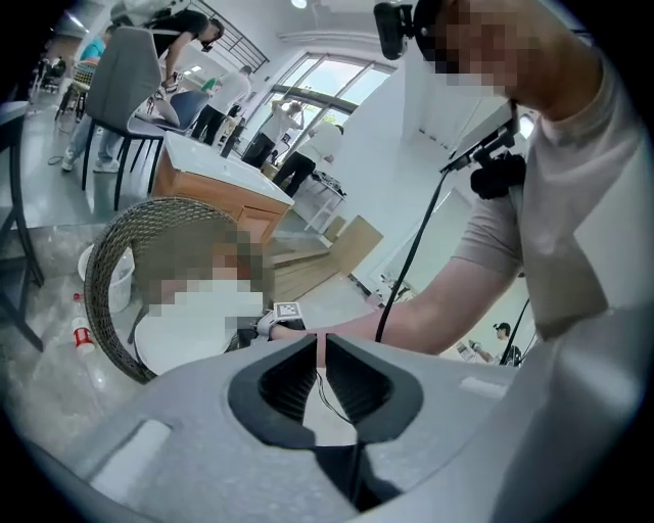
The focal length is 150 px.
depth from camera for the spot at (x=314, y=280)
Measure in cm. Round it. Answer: 179
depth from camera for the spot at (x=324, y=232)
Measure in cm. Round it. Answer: 295
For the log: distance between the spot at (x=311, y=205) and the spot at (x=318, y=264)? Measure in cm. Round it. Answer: 119
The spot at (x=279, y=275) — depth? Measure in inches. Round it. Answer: 55
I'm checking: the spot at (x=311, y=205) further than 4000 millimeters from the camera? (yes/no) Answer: no
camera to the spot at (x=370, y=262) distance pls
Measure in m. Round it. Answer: 2.79
